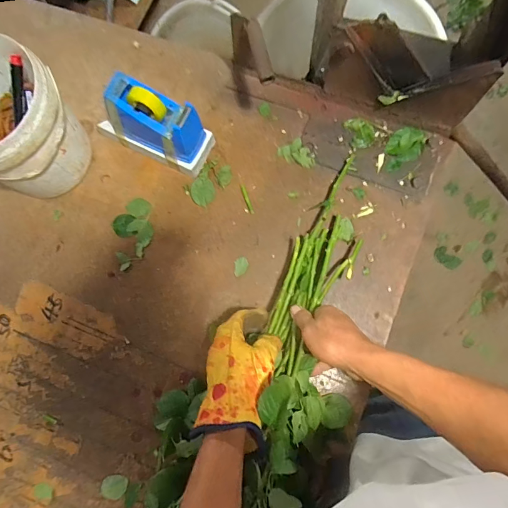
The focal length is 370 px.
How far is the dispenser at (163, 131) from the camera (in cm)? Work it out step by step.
Edges: (102, 94), (213, 147)
True size ≈ 18.6 cm
Size in pixels = √((213 − 102)² + (147 − 94)²) = 123 px
Distance from the camera = focal length × true size / size in pixels = 370 × 18.6 / 123 = 56.0 cm
